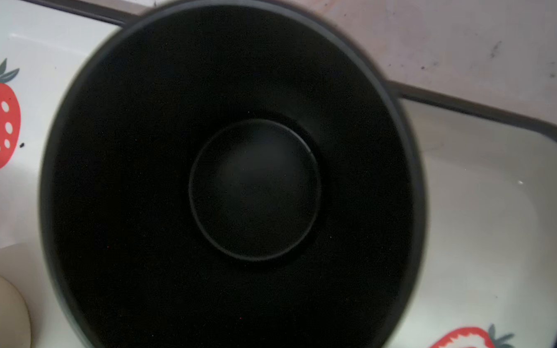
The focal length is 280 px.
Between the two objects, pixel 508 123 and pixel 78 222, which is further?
pixel 508 123

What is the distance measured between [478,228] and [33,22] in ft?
0.834

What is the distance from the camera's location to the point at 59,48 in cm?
14.7

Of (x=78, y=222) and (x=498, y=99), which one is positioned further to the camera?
(x=498, y=99)

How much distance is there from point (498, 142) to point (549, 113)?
34mm

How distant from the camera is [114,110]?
0.217 ft

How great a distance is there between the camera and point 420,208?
0.054 metres

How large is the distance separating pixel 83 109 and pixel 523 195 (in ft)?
0.596

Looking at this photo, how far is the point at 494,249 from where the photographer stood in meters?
0.151

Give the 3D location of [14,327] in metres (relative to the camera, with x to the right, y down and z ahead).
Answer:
(-0.149, 0.081, 0.129)

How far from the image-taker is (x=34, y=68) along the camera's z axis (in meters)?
0.148

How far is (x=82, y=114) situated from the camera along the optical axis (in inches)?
2.25

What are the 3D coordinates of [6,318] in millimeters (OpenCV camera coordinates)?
(-151, 75, 126)

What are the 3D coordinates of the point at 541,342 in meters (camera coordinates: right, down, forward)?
(0.118, 0.072, 0.145)

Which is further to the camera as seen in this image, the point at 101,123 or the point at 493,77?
the point at 493,77

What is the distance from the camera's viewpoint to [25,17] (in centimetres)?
14.0

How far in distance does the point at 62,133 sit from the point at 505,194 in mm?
180

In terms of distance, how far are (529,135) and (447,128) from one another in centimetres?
2.9

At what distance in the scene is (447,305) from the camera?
0.151 metres

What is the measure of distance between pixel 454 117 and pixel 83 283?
6.11 inches

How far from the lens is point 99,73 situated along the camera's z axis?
5.6cm
